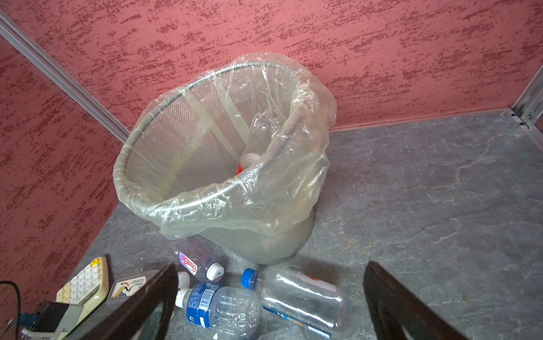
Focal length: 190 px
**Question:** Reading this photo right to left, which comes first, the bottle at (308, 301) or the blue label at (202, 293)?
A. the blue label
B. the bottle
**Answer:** B

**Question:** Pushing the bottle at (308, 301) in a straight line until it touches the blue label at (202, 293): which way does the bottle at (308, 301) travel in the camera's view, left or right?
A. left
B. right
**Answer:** A

